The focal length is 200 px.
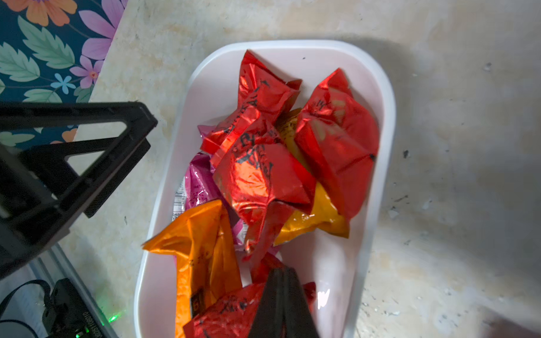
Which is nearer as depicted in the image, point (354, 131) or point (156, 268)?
point (354, 131)

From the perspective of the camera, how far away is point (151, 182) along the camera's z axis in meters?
0.261

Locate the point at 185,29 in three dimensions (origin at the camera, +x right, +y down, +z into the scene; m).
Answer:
(-0.115, -0.176, 0.267)

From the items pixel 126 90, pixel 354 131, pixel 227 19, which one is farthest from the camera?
pixel 126 90

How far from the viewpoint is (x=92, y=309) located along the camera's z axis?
27.8 centimetres

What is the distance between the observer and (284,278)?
0.276 feet

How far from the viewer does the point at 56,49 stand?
0.345 m

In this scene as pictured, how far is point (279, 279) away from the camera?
0.274ft

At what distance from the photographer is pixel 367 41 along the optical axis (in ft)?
0.583

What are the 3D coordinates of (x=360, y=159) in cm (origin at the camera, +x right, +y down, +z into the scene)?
(4.7, -0.5, 10.3)

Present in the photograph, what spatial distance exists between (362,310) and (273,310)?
128 mm

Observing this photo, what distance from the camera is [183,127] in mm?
162

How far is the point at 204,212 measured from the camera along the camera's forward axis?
127mm

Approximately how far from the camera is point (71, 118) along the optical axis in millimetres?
99

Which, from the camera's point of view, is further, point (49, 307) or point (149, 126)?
point (49, 307)

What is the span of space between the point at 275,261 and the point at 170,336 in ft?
0.338

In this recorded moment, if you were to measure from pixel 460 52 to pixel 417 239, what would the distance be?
0.137m

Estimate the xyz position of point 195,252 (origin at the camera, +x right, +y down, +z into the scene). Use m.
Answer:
(-0.045, 0.047, 0.121)

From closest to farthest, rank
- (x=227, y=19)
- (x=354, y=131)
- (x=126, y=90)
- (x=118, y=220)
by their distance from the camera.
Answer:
(x=354, y=131) < (x=227, y=19) < (x=118, y=220) < (x=126, y=90)

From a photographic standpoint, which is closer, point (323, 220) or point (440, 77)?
point (323, 220)

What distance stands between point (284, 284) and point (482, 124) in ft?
0.577

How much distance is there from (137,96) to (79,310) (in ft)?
0.956

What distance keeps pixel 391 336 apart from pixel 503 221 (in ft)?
0.355
